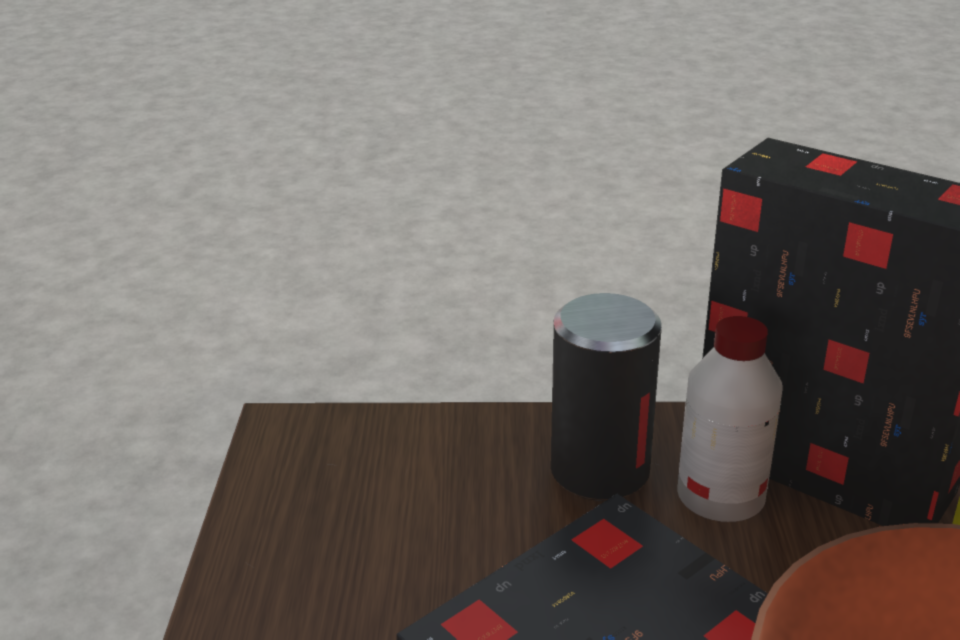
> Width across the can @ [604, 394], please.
2.5 in
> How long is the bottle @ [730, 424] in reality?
5.2 in
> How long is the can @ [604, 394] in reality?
5.2 in
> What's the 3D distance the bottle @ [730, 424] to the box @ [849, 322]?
3.6 in
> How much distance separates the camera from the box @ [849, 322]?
25.1 in
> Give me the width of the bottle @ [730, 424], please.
2.1 in
